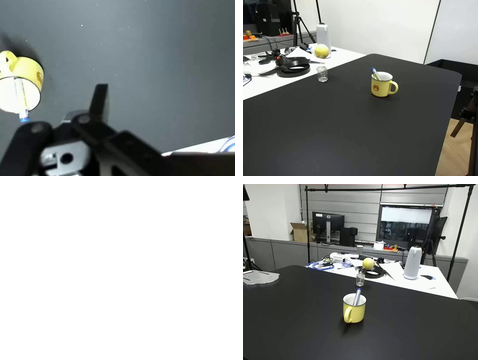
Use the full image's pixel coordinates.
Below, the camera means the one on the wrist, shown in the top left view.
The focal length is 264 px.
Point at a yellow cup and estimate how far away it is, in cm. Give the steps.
Position in the image: (26, 71)
Edge pixels: (12, 112), (23, 56)
Size in the image = √((23 - 12)² + (112 - 56)²) = 57 px
Actual size ≈ 12.0 cm
Depth = focal length · actual size / size in the image = 264 · 12.0 / 57 = 55.6 cm
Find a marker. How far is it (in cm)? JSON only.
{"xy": [21, 98], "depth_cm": 53.7}
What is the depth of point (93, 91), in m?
0.67
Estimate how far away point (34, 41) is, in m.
0.57
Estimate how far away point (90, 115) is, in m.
0.12
